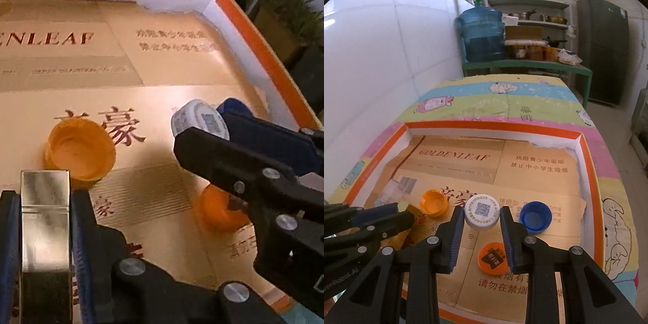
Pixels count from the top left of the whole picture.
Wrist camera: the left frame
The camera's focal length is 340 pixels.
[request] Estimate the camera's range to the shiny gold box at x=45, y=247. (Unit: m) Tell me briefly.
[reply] The range from the camera to the shiny gold box at x=45, y=247 is 0.108 meters.
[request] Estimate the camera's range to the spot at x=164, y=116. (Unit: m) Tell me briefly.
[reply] The range from the camera to the spot at x=164, y=116 is 0.191 meters.
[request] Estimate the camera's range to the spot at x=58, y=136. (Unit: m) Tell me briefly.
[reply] The range from the camera to the spot at x=58, y=136 is 0.143 meters.
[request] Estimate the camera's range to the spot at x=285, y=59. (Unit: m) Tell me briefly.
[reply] The range from the camera to the spot at x=285, y=59 is 1.230 meters.
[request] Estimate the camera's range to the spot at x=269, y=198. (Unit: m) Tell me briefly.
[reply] The range from the camera to the spot at x=269, y=198 is 0.113 meters.
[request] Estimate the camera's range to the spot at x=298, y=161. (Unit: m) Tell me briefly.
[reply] The range from the camera to the spot at x=298, y=161 is 0.157 meters.
